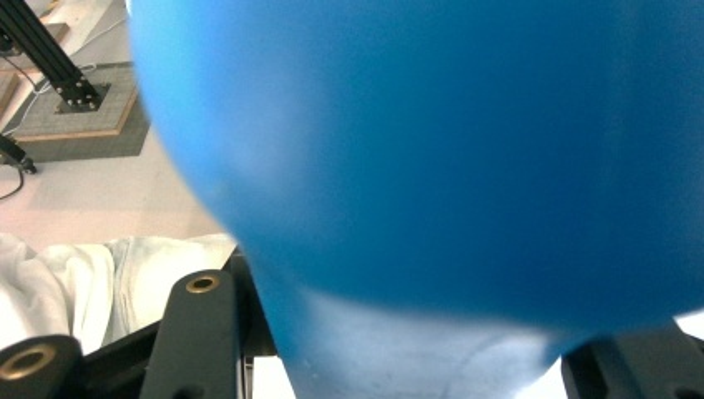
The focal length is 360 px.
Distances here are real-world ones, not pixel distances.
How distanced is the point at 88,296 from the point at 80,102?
1.351 metres

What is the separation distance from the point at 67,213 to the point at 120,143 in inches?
12.24

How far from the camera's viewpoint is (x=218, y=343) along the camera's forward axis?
2.45 inches

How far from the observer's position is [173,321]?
0.221 feet

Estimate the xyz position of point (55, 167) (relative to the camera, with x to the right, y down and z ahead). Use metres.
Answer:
(-1.052, -0.113, 1.274)

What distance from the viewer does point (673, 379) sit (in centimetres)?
5.3

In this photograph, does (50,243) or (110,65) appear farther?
(110,65)

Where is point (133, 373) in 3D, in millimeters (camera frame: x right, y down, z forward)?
(-40, 32, 66)

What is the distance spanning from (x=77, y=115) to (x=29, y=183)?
0.317m

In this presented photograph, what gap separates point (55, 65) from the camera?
1287 millimetres

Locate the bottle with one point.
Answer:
(432,150)

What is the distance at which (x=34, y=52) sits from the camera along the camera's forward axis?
123.6 cm

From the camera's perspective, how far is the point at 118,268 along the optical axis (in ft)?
1.475

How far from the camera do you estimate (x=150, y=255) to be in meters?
0.477

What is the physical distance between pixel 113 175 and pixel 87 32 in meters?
1.015

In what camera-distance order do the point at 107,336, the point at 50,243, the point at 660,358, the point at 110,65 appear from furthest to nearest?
1. the point at 110,65
2. the point at 50,243
3. the point at 107,336
4. the point at 660,358

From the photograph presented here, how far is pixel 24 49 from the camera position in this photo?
122.7cm

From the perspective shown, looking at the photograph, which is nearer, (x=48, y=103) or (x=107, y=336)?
(x=107, y=336)
